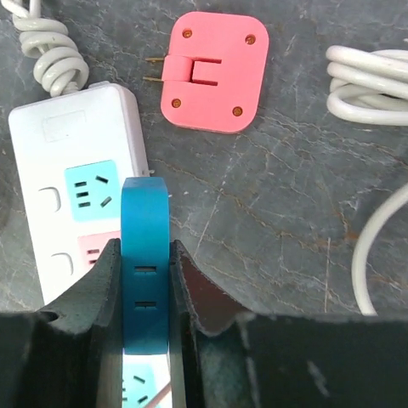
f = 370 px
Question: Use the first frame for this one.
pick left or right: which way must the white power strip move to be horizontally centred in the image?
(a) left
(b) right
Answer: b

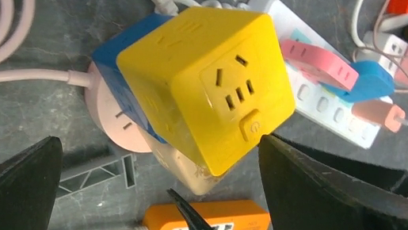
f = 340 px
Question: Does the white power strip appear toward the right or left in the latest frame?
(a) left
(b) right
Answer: b

